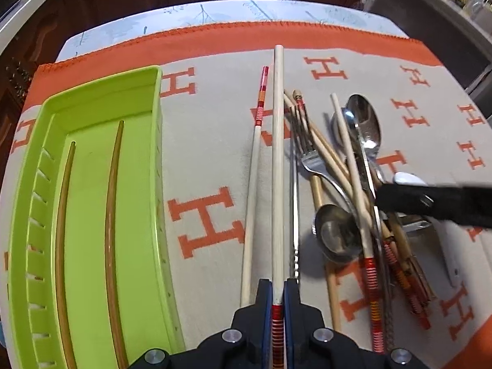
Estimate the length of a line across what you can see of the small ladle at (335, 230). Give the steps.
Real size ≈ 4.2 cm
Edge pixels: (327, 204), (346, 263)
Apparent size = √((346 - 327)² + (263 - 204)²) = 62 px
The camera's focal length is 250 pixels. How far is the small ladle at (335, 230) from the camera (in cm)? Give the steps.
Depth = focal length · real size / apparent size = 250 · 4.2 / 62 = 16.9 cm
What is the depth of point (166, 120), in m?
0.20
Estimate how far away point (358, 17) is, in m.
0.37
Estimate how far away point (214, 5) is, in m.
0.30
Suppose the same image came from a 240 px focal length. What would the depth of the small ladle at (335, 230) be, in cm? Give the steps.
Depth = focal length · real size / apparent size = 240 · 4.2 / 62 = 16.3 cm
